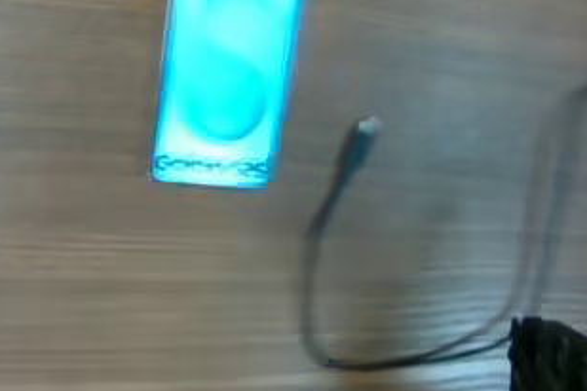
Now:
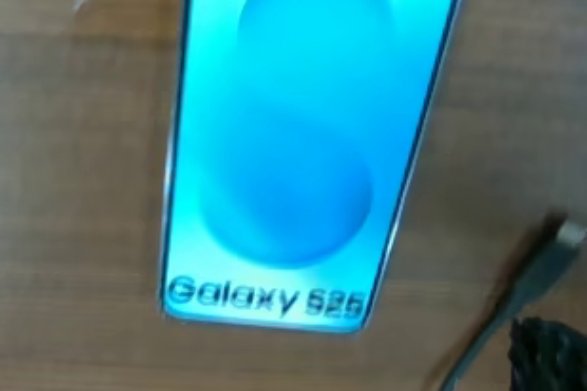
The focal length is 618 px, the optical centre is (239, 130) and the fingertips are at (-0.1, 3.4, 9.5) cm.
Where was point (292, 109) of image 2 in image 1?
[225, 52]
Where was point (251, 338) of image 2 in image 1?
[201, 198]
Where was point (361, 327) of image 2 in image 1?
[267, 184]
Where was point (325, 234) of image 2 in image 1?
[246, 123]
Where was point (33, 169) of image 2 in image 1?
[83, 87]
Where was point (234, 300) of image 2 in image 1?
[193, 167]
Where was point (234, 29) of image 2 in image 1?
[196, 9]
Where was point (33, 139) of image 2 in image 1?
[85, 69]
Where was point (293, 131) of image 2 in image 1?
[226, 64]
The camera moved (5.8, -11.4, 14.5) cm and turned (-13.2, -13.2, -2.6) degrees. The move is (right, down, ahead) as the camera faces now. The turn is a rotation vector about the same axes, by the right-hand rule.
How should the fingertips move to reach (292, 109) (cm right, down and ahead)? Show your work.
In image 1: (225, 52)
Lens distortion: small
Corrected for the turn = (225, 52) rotated by (13.2, 13.2, 2.6) degrees = (381, -101)
Shift in y = -101 − 109 = -210 px
Pixels from centre = -101 − 130 = -231 px
Depth = (focal length × move down − pixels from centre × move ahead) ÷ shift = (618 × (-11.4) − (-231) × 14.5) ÷ (-210) = (-7045.2 − (-3349.5)) ÷ (-210) = -3695.7 ÷ (-210) = 17.6 cm
Right of the camera = (x − centre x) × depth ÷ focal length = (292 − 239) × 17.6 ÷ 618 = 1.5 cm
Down from the camera = (y − centre y) × depth ÷ focal length = (109 − 130) × 17.6 ÷ 618 = -0.6 cm
From the fingertips = (right, down, depth) − fingertips = (1.5, -0.6, 17.6) − (-0.1, 3.4, 9.5) = (1.6, -4.0, 8.1) cm
Is that point where the fingertips would close? no
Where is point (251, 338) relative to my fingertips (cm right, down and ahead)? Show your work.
In image 1: (201, 198)
Lens distortion: small
Corrected for the turn = (201, 198) rotated by (13.2, 13.2, 2.6) degrees = (345, 56)
Shift in y = 56 − 338 = -282 px
Pixels from centre = 56 − 130 = -74 px
Depth = (focal length × move down − pixels from centre × move ahead) ÷ shift = (618 × (-11.4) − (-74) × 14.5) ÷ (-282) = (-7045.2 − (-1073)) ÷ (-282) = -5972.2 ÷ (-282) = 21.2 cm
Right of the camera = (x − centre x) × depth ÷ focal length = (251 − 239) × 21.2 ÷ 618 = 0.4 cm
Down from the camera = (y − centre y) × depth ÷ focal length = (338 − 130) × 21.2 ÷ 618 = 7.1 cm
From the fingertips = (right, down, depth) − fingertips = (0.4, 7.1, 21.2) − (-0.1, 3.4, 9.5) = (0.5, 3.7, 11.7) cm
Is that point where the fingertips would close? no
